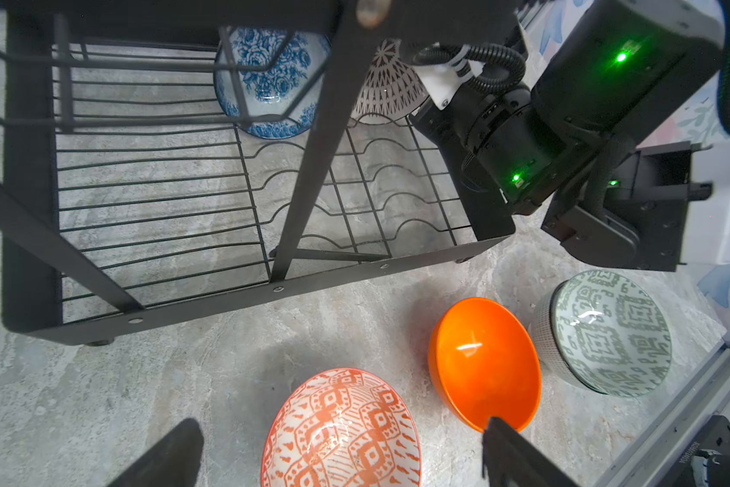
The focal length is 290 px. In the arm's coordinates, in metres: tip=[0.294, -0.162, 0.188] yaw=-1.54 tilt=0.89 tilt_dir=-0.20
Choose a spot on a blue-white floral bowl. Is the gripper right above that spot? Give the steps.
Blue-white floral bowl: pixel (273, 87)
Going straight down, the gripper lands at: (290, 412)
Gap right in the image ≈ -0.036 m
Gap up in the image ≈ 0.298 m
Image right, in the arm's axes = (cos(yaw), sin(yaw)) = (cos(-1.54), sin(-1.54)) = (0.031, -1.000)
Image up, in the arm's axes = (-sin(yaw), cos(yaw)) = (1.000, 0.031)
Move = gap right × image right + gap up × image up = -0.036 × (0.031, -1.000) + 0.298 × (1.000, 0.031) = (0.297, 0.045) m
New position = tip + move = (0.294, -0.162) + (0.297, 0.045) = (0.591, -0.117) m
Distance to move = √(0.297² + 0.045²) = 0.300 m
Lined up (within 0.02 m)? 0.300 ≥ 0.02, so no
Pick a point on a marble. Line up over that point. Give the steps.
Marble: pixel (48, 414)
Going straight down, the gripper lands at: (290, 412)
Gap right in the image ≈ -0.168 m
Gap up in the image ≈ 0.001 m
Image right, in the arm's axes = (cos(yaw), sin(yaw)) = (cos(-1.54), sin(-1.54)) = (0.031, -1.000)
Image up, in the arm's axes = (-sin(yaw), cos(yaw)) = (1.000, 0.031)
Move = gap right × image right + gap up × image up = -0.168 × (0.031, -1.000) + 0.001 × (1.000, 0.031) = (-0.004, 0.168) m
New position = tip + move = (0.294, -0.162) + (-0.004, 0.168) = (0.290, 0.006) m
Distance to move = √((-0.004)² + 0.168²) = 0.168 m
Lined up already (within 0.02 m)? 0.168 ≥ 0.02, so no
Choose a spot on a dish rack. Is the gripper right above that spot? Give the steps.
Dish rack: pixel (163, 219)
Going straight down, the gripper lands at: (290, 412)
Gap right in the image ≈ -0.122 m
Gap up in the image ≈ 0.155 m
Image right, in the arm's axes = (cos(yaw), sin(yaw)) = (cos(-1.54), sin(-1.54)) = (0.031, -1.000)
Image up, in the arm's axes = (-sin(yaw), cos(yaw)) = (1.000, 0.031)
Move = gap right × image right + gap up × image up = -0.122 × (0.031, -1.000) + 0.155 × (1.000, 0.031) = (0.151, 0.127) m
New position = tip + move = (0.294, -0.162) + (0.151, 0.127) = (0.445, -0.035) m
Distance to move = √(0.151² + 0.127²) = 0.197 m
Lined up (within 0.02 m)? 0.197 ≥ 0.02, so no
